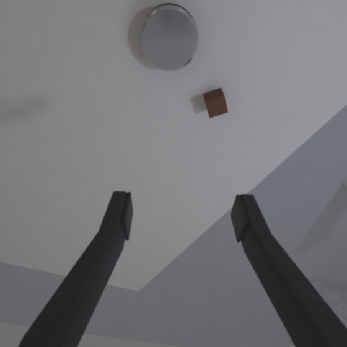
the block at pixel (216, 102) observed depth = 392 mm
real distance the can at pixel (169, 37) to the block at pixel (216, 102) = 127 mm
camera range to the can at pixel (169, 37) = 325 mm
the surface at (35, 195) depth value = 593 mm
